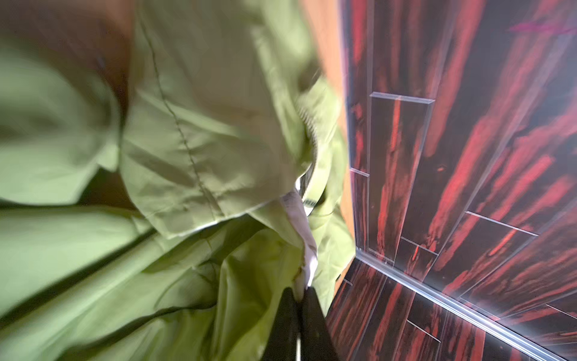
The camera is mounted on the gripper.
Q: Estimate depth: the point at <414, 263>. Use mm. A rough figure will do.
A: 731
Q: How far off is the point at <449, 185> from whoever took this picture (mm)? A rough figure will do.
A: 424
Q: Calculate the distance from the point at <383, 155> to the point at <523, 320>. Use mm. A rough figure will do.
A: 625
Q: Tell me the distance from the viewpoint to the point at <383, 155>. Use mm. A rough figure will do.
A: 482
Q: Kindly provide the distance between the point at <444, 97> and the point at <449, 185>. Use mm. A rough figure will do.
A: 185
Q: Find the depth of the point at <523, 320>. Use mm. A rough figure will do.
A: 577
